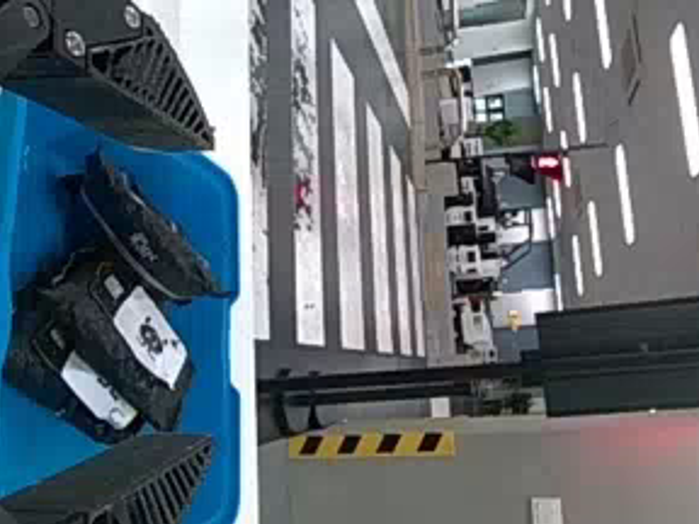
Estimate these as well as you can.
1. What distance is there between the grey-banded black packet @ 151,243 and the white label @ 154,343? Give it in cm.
7 cm
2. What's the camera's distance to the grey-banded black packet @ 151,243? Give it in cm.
37 cm
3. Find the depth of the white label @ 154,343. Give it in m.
0.38 m
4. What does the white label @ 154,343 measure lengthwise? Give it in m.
0.07 m
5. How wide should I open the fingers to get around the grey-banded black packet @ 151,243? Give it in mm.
43 mm
